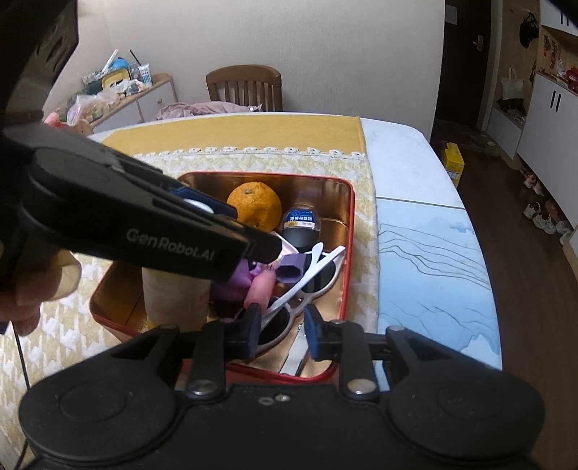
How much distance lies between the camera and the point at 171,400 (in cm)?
4.9

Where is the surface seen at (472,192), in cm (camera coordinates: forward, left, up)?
(147.5, -128.9, 36.8)

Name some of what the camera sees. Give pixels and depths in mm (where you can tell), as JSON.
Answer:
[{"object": "red-rimmed copper tin", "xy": [345, 253]}, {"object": "wooden chair", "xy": [244, 87], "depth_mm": 1070}, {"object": "small blue-labelled bottle", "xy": [302, 221], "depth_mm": 261}, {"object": "bare marbled tabletop", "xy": [426, 260], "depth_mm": 250}]

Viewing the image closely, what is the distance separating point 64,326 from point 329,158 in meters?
0.420

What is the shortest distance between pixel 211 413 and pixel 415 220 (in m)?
0.305

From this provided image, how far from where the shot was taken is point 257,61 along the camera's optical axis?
3.302 ft

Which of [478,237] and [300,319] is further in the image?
[478,237]

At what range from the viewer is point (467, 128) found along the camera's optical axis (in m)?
2.096

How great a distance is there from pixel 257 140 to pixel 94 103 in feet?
2.582

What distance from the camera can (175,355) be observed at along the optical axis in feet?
0.254

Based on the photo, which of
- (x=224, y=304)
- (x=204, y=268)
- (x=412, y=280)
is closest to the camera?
(x=204, y=268)

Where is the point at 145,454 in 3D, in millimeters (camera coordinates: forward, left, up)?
(34, 25, -38)

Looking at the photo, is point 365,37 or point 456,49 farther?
point 456,49

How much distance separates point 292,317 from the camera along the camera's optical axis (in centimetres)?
20.3

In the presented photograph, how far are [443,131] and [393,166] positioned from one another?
2.314 meters

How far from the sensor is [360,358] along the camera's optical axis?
2.78 inches

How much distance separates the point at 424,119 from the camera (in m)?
1.051

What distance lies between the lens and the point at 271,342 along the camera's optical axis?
0.631 feet
